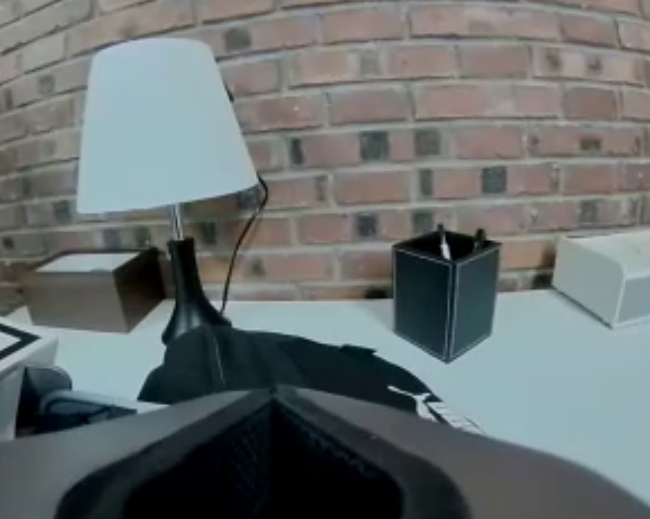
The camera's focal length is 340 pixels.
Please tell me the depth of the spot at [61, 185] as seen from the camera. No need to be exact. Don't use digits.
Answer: Fifty centimetres.
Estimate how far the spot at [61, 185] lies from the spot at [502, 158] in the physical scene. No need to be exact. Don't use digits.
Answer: Seventy-five centimetres.
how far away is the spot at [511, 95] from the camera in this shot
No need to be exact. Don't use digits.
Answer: Forty-five centimetres.
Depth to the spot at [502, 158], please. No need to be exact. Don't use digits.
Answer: Forty-eight centimetres.
